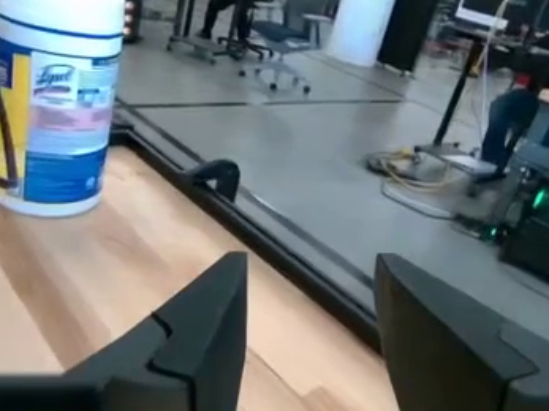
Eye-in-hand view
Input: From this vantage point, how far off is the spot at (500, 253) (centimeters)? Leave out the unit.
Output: 277.8
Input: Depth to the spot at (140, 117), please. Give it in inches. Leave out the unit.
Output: 128.3
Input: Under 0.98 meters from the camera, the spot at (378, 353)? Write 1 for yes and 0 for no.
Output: 1
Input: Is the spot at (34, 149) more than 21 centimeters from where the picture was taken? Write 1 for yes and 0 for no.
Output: 1
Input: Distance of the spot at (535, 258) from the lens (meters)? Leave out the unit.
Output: 2.652
